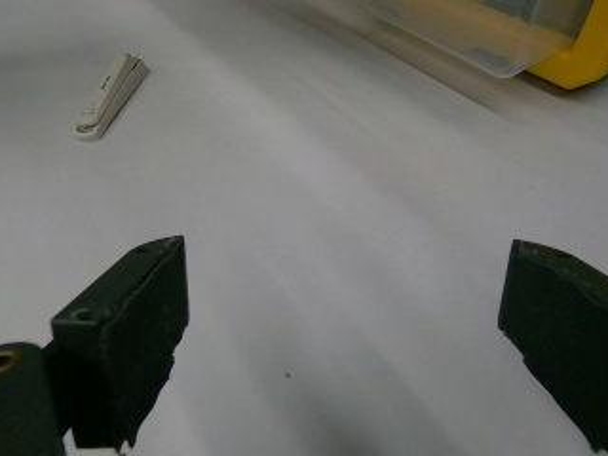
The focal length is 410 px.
estimated depth of the spot at <394, 375> - 0.137 m
the spot at <67, 120> depth estimate - 0.249 m
the spot at <472, 170> range from camera - 0.191 m
